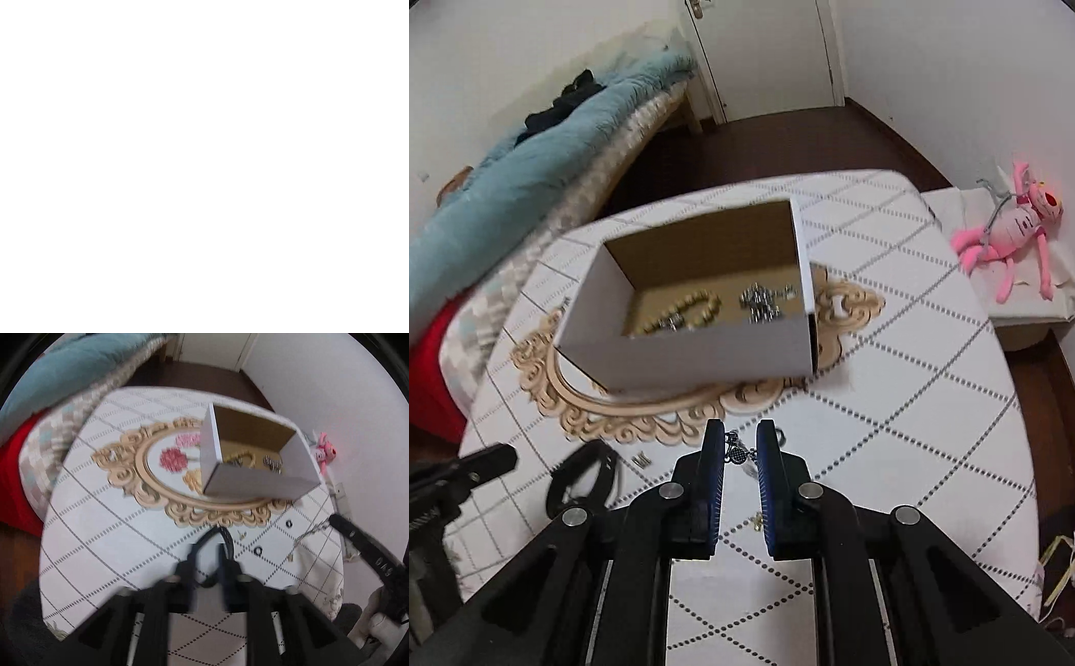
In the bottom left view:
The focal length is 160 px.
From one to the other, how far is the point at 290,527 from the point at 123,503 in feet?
0.834

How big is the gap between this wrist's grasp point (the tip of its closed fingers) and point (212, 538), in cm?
6.5

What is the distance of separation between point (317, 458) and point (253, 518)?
0.760m

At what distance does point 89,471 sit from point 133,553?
5.48 inches

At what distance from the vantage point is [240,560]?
0.193m

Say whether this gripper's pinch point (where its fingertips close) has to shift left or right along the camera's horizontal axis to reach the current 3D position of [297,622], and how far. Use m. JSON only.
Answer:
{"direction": "right", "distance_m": 0.040}

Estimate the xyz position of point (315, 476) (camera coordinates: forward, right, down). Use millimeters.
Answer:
(207, 177, -49)

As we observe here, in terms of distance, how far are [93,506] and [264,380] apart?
1.826m

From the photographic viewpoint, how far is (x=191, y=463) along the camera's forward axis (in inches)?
9.02

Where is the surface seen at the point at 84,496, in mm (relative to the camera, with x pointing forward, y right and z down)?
(168, -165, -14)

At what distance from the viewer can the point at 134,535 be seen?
0.561 feet

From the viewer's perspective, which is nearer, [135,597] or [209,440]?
[135,597]

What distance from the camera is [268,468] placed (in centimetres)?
26.7

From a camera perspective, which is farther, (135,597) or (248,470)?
(248,470)

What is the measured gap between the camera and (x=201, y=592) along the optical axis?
0.545 feet

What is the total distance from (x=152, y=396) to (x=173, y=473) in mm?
222

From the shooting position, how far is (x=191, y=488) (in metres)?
0.213

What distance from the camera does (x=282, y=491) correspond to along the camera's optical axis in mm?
219

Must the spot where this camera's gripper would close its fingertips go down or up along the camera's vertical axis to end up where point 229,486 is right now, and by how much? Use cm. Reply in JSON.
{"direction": "up", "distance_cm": 6.1}

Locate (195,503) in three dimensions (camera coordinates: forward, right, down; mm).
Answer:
(206, -13, -4)

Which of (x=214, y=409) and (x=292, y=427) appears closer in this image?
(x=214, y=409)

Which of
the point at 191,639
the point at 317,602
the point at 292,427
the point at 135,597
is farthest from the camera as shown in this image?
the point at 292,427

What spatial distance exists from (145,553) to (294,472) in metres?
0.278

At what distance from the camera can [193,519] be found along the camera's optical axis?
19.8 centimetres

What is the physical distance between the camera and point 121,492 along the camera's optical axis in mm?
185

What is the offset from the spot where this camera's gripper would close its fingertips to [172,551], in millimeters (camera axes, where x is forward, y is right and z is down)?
(46, -39, 17)

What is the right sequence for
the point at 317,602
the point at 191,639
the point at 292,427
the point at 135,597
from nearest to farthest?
1. the point at 135,597
2. the point at 191,639
3. the point at 317,602
4. the point at 292,427
